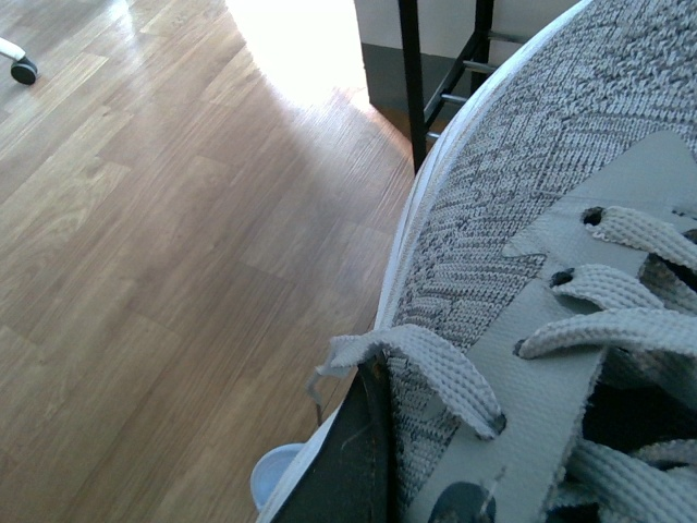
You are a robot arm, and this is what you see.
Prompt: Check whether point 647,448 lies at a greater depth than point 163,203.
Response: no

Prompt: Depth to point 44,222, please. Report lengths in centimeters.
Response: 82.7 centimeters

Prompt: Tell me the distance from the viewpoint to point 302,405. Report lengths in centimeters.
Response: 56.8 centimeters

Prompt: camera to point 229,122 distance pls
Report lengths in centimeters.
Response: 88.1 centimeters

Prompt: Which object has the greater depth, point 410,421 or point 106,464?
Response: point 106,464

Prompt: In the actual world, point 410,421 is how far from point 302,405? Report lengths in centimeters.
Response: 52.4 centimeters

